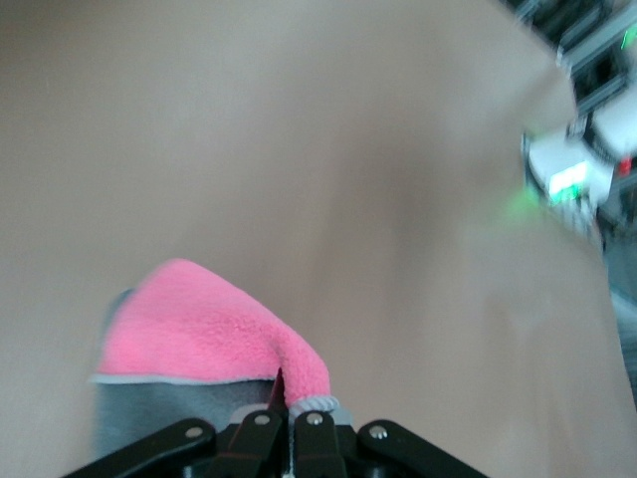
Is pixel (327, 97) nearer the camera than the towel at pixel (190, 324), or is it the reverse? The towel at pixel (190, 324)
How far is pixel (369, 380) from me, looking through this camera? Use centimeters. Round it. 50 centimeters
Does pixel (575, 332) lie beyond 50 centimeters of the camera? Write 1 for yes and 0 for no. 1
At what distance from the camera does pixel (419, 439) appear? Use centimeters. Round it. 11 centimeters
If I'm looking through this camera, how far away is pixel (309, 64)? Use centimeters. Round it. 67 centimeters
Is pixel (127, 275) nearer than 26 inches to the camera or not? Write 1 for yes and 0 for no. 1
